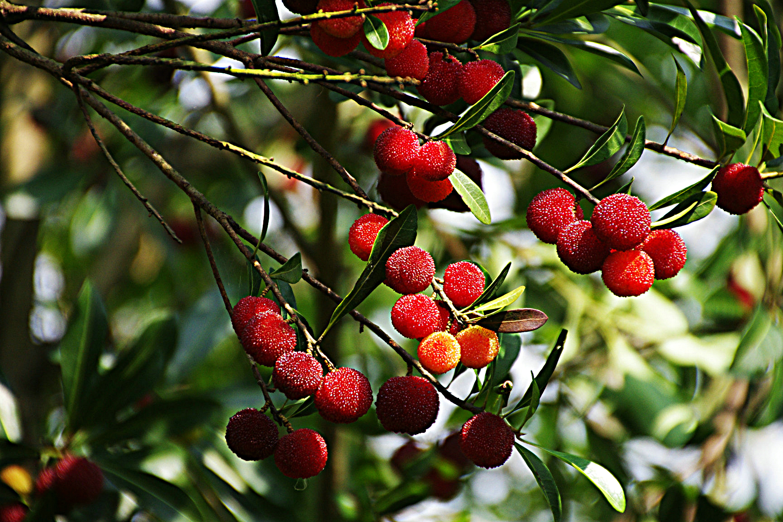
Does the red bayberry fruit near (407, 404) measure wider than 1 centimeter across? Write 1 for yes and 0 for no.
1

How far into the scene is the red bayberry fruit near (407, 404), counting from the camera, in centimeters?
29.4

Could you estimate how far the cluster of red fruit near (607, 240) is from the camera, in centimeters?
28.3

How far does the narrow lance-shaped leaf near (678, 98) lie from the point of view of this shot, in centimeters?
32.9

